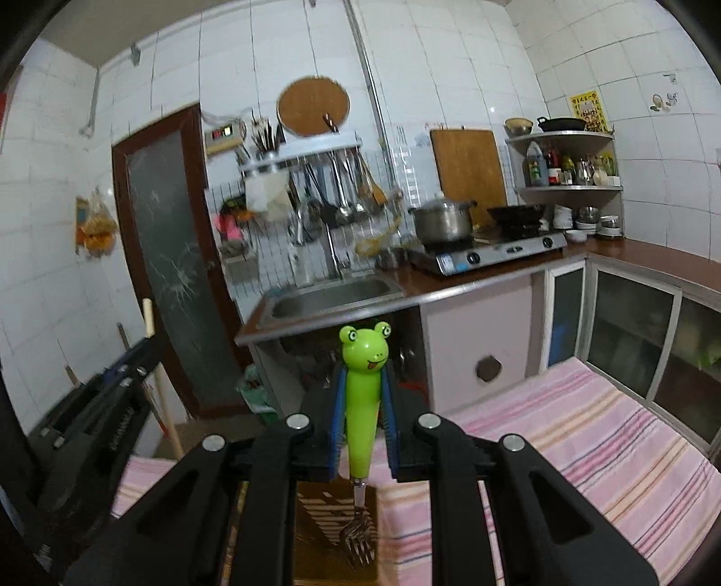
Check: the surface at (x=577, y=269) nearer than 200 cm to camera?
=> yes
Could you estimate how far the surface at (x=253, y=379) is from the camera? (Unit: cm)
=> approximately 128.2 cm
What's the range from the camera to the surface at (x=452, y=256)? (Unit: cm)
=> approximately 96.3 cm
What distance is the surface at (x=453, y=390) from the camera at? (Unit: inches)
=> approximately 43.1 in
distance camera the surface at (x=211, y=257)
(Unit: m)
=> approximately 1.292 m
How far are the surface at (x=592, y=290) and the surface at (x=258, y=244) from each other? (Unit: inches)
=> approximately 65.8 in
